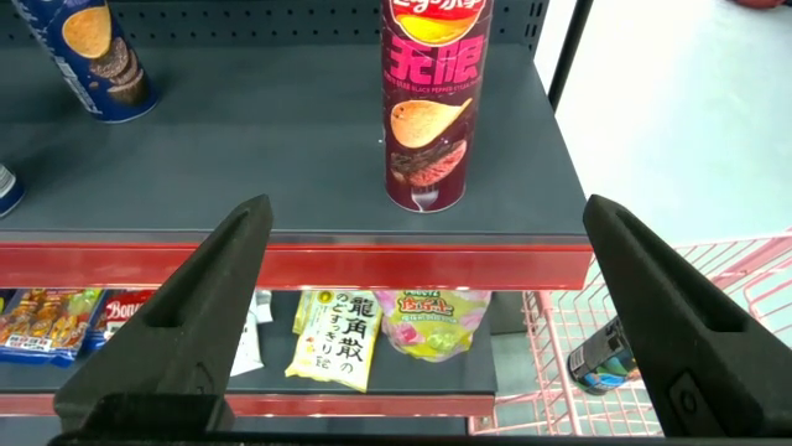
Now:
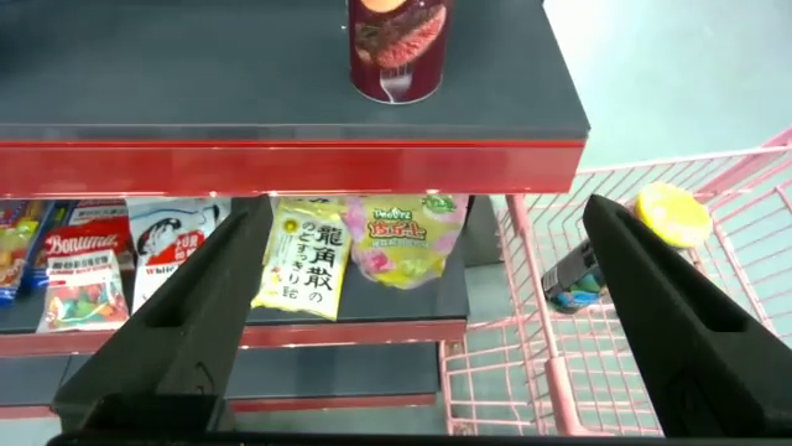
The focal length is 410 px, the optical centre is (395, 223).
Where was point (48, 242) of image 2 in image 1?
[109, 307]
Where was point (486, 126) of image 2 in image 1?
[503, 233]
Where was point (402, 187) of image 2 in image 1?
[429, 284]
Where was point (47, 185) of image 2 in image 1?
[133, 278]
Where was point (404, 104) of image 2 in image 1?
[431, 213]
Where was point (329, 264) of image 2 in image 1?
[361, 335]
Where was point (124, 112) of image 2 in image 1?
[199, 218]
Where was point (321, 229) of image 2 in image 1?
[353, 301]
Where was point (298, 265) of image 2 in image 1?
[331, 336]
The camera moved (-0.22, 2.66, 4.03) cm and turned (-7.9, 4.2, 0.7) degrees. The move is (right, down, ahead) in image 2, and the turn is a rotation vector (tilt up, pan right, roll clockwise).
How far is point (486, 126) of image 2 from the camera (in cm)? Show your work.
In image 1: (503, 233)
Lens distortion: small
With the camera's turn undone = (503, 233) rotated by (7.9, -4.2, -0.7) degrees = (472, 175)
Disparity in y = 175 - 126 = 49 px
Pixels from centre = 175 - 223 = -48 px
Depth = (focal length × move down - pixels from centre × move ahead) / disparity = (410 × 2.66 - (-48) × 4.03) / 49 = (1090.6 - (-193.44)) / 49 = 1284.04 / 49 = 26.2 cm
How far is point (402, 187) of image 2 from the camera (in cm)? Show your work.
In image 1: (429, 284)
Lens distortion: small
With the camera's turn undone = (429, 284) rotated by (7.9, -4.2, -0.7) degrees = (399, 227)
Disparity in y = 227 - 187 = 40 px
Pixels from centre = 227 - 223 = 4 px
Depth = (focal length × move down - pixels from centre × move ahead) / disparity = (410 × 2.66 - 4 × 4.03) / 40 = (1090.6 - 16.12) / 40 = 1074.48 / 40 = 26.9 cm
